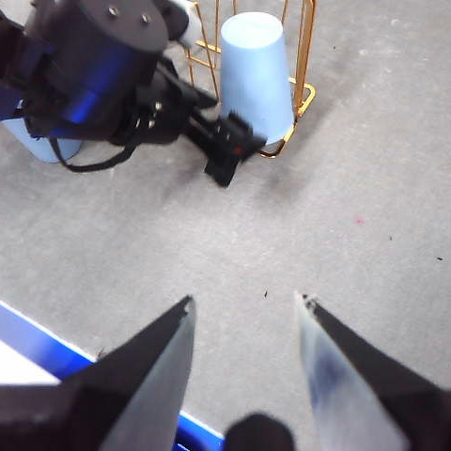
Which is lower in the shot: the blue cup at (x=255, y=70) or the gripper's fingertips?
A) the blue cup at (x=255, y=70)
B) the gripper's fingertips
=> B
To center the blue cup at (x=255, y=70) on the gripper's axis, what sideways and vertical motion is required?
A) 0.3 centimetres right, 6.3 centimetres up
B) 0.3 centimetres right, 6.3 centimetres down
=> A
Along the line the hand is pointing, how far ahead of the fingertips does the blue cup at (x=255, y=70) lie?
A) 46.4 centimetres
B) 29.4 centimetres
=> B
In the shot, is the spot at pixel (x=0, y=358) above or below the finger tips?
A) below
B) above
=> A
